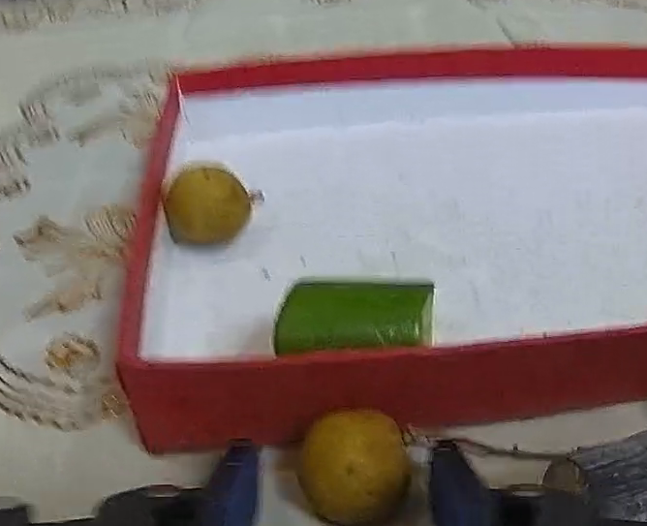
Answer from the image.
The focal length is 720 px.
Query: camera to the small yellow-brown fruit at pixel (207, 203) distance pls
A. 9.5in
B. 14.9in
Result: A
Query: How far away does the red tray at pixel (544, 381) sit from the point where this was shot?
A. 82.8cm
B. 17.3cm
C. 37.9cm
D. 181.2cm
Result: B
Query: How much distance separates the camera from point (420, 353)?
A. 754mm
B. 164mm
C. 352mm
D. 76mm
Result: B
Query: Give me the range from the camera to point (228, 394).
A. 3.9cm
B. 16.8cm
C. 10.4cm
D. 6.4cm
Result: B
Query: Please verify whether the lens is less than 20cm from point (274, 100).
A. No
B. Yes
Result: A
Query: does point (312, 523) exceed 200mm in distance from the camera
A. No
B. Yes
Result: A
